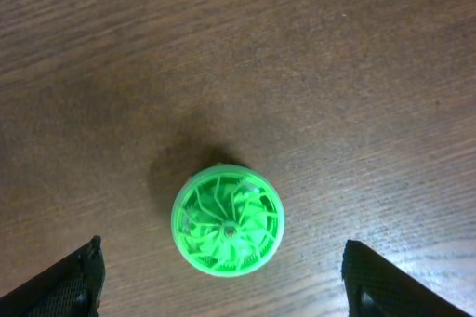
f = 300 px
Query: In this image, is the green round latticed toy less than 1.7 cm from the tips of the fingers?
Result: No
